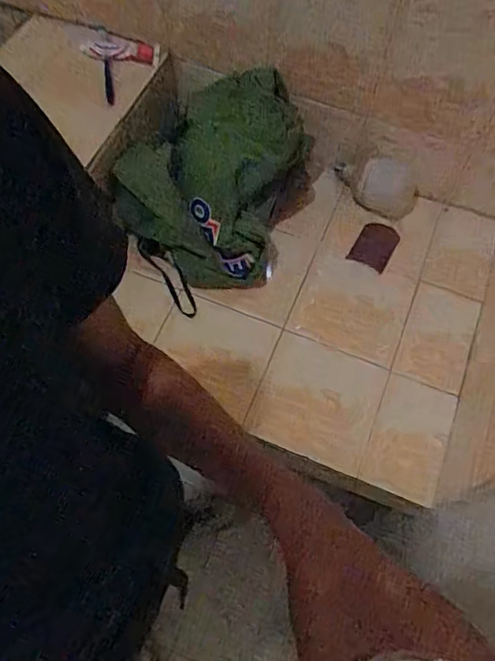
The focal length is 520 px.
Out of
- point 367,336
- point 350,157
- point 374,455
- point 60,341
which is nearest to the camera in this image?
point 60,341

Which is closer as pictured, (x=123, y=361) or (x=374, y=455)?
(x=123, y=361)

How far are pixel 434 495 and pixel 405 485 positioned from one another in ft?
0.146

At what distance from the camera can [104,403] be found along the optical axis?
474mm

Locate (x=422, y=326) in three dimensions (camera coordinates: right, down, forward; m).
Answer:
(0.319, -0.008, 0.948)

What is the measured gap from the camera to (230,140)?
3.122 ft

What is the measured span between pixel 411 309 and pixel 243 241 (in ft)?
1.098

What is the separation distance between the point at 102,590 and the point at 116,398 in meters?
0.172

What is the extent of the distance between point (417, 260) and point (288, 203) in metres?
0.276

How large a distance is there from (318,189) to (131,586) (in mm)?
838

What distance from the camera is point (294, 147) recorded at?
3.052 feet

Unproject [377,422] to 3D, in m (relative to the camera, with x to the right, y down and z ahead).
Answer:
(0.216, 0.152, 0.861)

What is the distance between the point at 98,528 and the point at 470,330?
0.730 metres

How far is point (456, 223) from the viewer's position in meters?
1.026

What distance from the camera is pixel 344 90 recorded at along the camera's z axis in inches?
37.22

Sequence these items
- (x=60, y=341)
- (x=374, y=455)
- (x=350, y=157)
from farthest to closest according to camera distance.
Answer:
(x=350, y=157) → (x=374, y=455) → (x=60, y=341)

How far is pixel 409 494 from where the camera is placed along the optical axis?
81.3cm

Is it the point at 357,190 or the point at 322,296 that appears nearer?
the point at 322,296

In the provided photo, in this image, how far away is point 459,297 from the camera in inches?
38.15

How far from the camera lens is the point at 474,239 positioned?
3.356 feet

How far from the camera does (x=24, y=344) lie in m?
0.444

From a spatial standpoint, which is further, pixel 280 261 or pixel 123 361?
pixel 280 261

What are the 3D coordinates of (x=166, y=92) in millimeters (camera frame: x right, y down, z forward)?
(-152, -448, 983)
